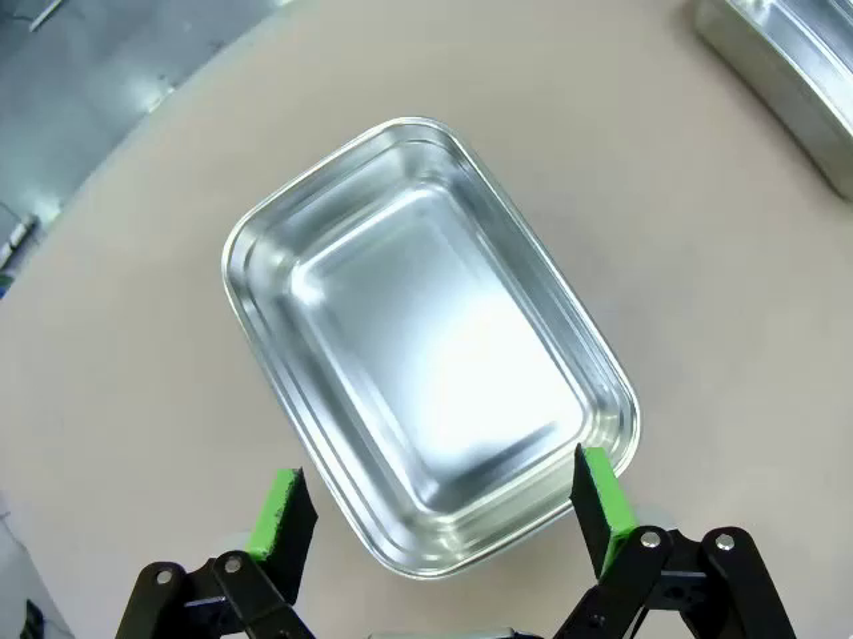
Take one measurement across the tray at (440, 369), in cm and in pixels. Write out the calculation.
Real span ≈ 12.6 cm
Edges: (296, 428), (554, 266)
Span in the image = sqrt((554 - 296)^2 + (428 - 266)^2) = 305 px
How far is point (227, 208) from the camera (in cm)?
27.8
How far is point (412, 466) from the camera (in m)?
0.241
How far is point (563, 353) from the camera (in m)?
0.236
